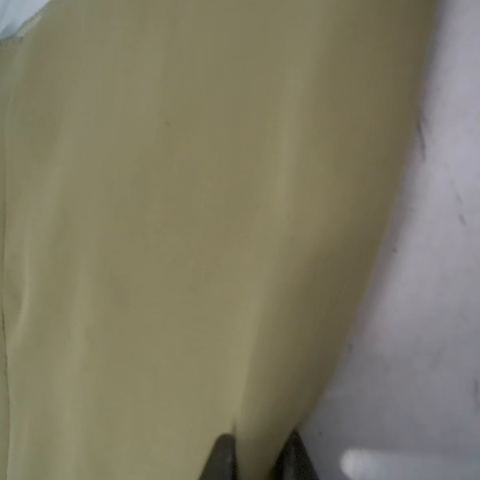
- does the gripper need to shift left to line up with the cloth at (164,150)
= Yes
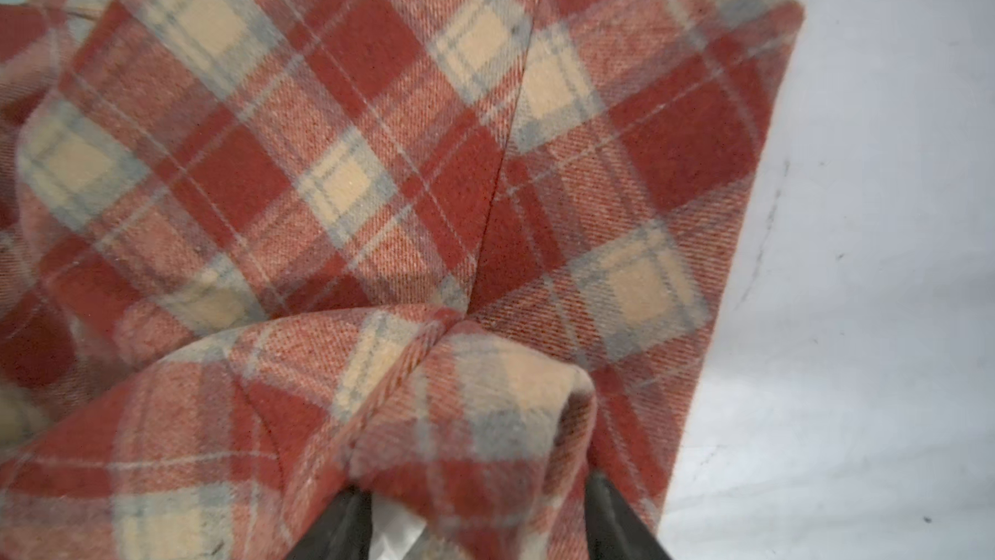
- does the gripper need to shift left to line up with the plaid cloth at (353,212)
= Yes
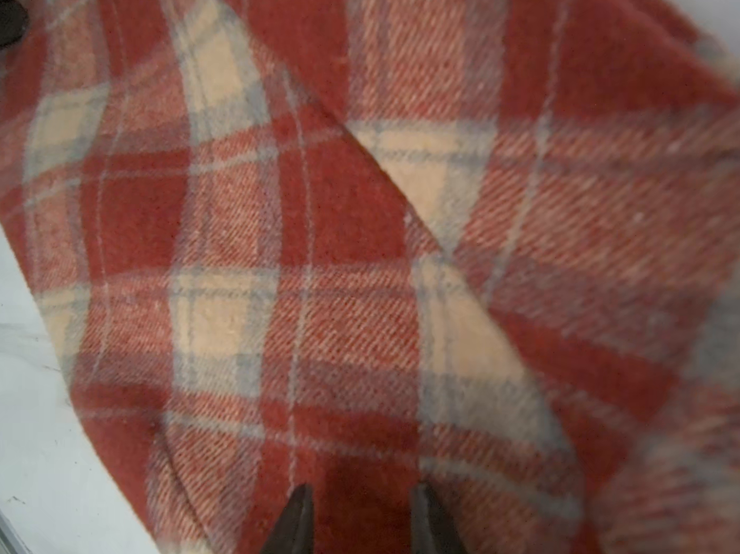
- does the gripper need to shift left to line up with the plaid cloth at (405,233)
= No
